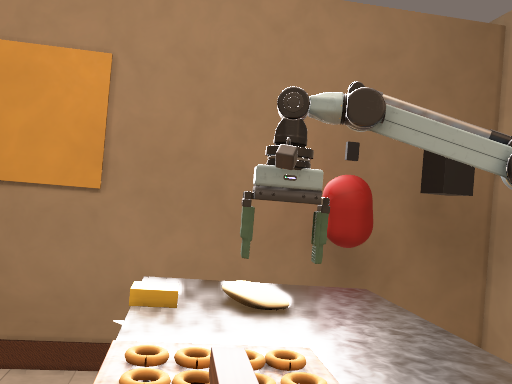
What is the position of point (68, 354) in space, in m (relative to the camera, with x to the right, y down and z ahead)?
(-1.223, 1.060, 3.105)

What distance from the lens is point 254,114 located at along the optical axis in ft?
10.922

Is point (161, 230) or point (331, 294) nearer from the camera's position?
point (331, 294)

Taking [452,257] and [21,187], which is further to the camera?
[452,257]

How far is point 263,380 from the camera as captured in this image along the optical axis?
84.7 cm

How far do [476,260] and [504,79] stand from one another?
4.539 ft

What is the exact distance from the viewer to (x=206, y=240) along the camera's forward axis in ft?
10.743

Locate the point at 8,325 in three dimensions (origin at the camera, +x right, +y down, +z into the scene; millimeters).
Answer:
(-1598, 862, 3074)

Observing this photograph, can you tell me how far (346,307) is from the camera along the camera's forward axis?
5.713ft

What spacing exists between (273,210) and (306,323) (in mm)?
1909

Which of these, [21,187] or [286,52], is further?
[286,52]

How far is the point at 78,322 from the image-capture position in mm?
3141

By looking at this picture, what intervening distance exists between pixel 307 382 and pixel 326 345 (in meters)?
0.385

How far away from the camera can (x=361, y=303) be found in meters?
1.838

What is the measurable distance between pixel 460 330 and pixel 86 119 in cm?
308.3

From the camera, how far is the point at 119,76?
3186 millimetres

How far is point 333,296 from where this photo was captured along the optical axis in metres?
1.932

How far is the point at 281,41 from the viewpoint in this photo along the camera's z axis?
3360 millimetres

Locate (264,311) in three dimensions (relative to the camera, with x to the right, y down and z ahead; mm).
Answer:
(28, 394, 1570)

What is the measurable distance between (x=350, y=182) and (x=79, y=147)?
5.806 ft

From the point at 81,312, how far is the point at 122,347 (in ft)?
7.726

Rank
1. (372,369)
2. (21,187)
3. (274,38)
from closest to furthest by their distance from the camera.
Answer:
1. (372,369)
2. (21,187)
3. (274,38)

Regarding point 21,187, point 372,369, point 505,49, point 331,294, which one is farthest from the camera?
point 505,49
